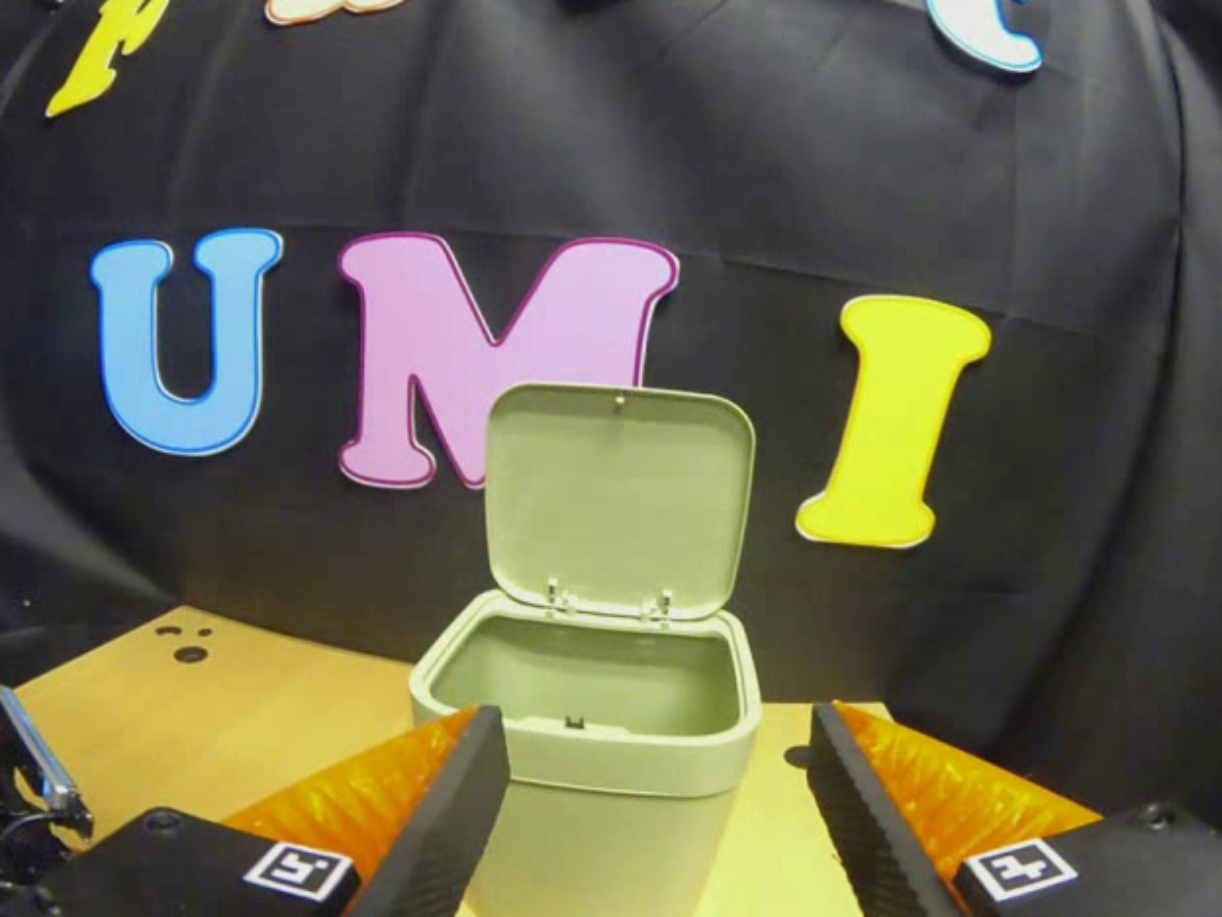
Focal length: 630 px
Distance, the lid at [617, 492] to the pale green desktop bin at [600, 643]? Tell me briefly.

Best guess: 158 mm.

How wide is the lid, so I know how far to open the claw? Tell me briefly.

Close to 194 mm.

